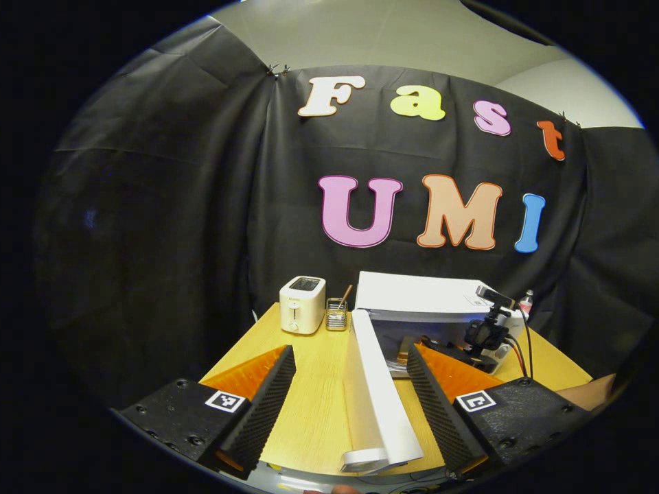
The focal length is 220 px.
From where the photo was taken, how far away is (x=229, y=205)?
767mm

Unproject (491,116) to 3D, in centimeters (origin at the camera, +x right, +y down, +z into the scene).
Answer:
(71.1, -69.3, 61.7)

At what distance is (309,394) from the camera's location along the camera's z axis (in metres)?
0.389

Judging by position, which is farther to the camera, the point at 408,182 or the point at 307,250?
the point at 307,250

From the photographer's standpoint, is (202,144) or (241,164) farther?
(241,164)

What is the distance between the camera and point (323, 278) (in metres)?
0.882

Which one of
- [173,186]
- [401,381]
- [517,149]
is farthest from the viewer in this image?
[517,149]

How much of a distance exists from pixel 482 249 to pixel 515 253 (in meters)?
0.185

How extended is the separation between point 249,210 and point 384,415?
879mm

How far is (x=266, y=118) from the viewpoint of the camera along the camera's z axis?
0.795 metres

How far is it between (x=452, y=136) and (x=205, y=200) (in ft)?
3.156

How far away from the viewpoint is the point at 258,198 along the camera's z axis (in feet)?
2.753

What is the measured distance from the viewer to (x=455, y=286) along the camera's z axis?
1.724ft

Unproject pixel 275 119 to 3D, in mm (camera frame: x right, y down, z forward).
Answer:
(-253, -632, 789)

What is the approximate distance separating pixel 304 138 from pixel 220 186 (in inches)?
15.54

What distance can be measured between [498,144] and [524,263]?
61.4 cm

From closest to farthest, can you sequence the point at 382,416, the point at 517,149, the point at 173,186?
the point at 382,416, the point at 173,186, the point at 517,149

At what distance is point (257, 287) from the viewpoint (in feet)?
2.962

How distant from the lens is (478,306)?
391 millimetres

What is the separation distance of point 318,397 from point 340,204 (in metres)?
0.717

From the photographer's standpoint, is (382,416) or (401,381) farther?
(401,381)

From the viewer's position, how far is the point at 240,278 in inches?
34.08

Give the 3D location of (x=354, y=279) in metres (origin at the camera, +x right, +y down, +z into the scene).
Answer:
(0.098, 0.147, 0.859)
